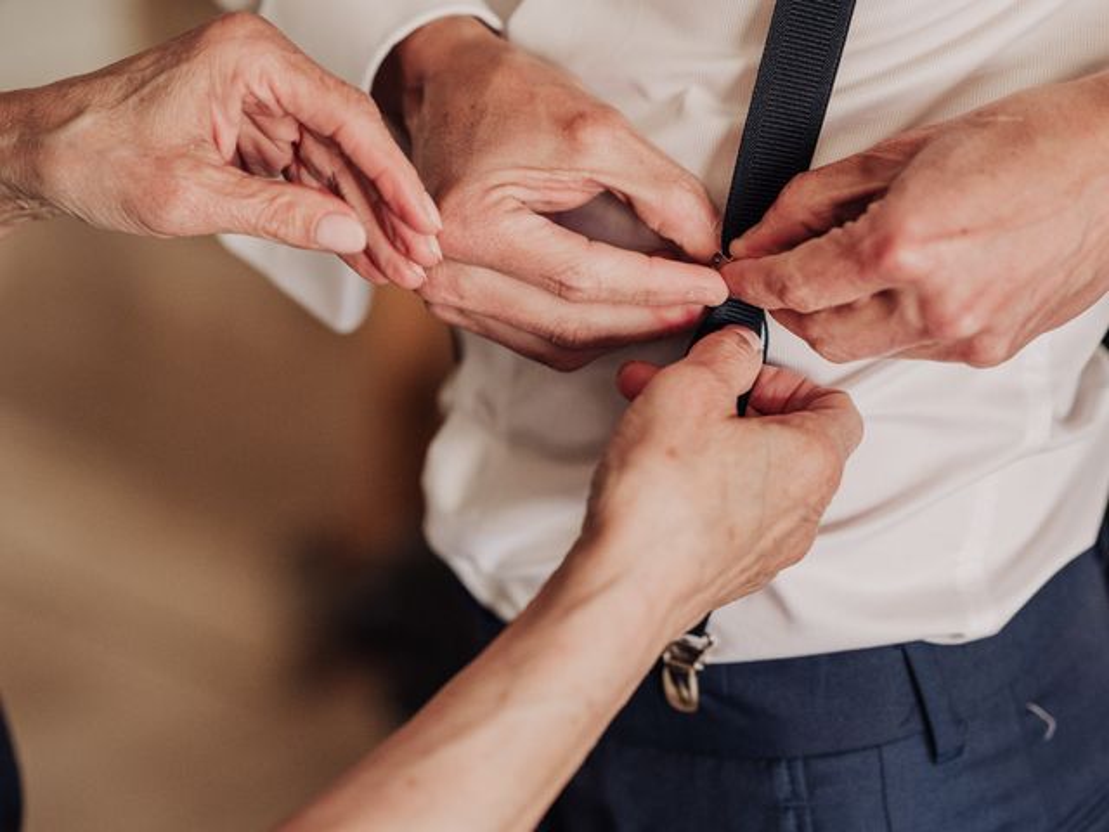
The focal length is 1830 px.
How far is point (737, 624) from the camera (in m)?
0.772
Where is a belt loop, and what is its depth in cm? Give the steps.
Position in the image: (936, 702)
Opposite edges: (915, 642), (953, 758)
Size in pixels = sqrt((953 - 915)**2 + (758 - 642)**2) = 122 px
Actual size ~ 5.2 cm
Depth = focal length * actual size / size in pixels = 1830 * 5.2 / 122 = 78.0 cm
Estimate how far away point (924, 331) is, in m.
0.667
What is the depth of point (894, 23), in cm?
71.3
